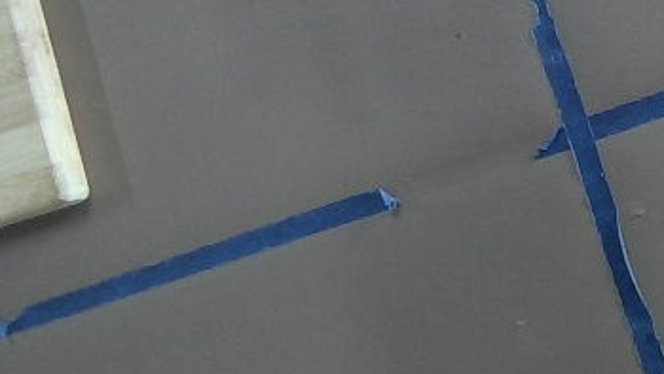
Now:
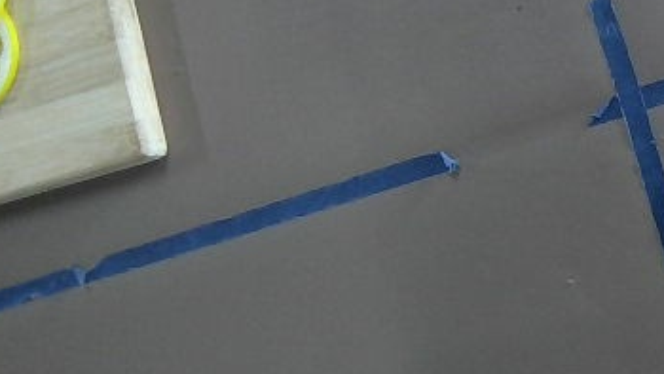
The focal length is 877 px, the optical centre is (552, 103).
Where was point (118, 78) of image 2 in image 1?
[32, 119]
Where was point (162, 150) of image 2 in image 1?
[82, 194]
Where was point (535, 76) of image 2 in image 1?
[477, 108]
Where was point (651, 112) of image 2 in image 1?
[600, 144]
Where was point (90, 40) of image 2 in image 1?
[0, 79]
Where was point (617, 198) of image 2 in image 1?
[566, 234]
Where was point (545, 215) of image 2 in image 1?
[491, 254]
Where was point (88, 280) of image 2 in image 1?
[10, 332]
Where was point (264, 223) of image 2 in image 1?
[195, 268]
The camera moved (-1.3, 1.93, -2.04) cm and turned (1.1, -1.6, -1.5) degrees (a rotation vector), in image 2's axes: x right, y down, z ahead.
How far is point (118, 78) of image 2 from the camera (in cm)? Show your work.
Same point in image 1: (32, 119)
Lens distortion: small
Without the rotation = (32, 119) rotated by (-1.1, 1.6, 1.5) degrees = (64, 122)
Shift in x = 64 - 118 = -54 px
Pixels from centre = 64 - 552 = -488 px
Depth = (focal length * move right - pixels from centre * move ahead) / shift = (877 * (-1.3) - (-488) * (-2.04)) / (-54) = (-1140.1 - 995.52) / (-54) = -2135.62 / (-54) = 39.5 cm
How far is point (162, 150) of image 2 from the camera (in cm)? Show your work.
Same point in image 1: (82, 194)
Lens distortion: small
Without the rotation = (82, 194) rotated by (-1.1, 1.6, 1.5) degrees = (110, 198)
Shift in x = 110 - 162 = -52 px
Pixels from centre = 110 - 552 = -442 px
Depth = (focal length * move right - pixels from centre * move ahead) / shift = (877 * (-1.3) - (-442) * (-2.04)) / (-52) = (-1140.1 - 901.68) / (-52) = -2041.78 / (-52) = 39.3 cm
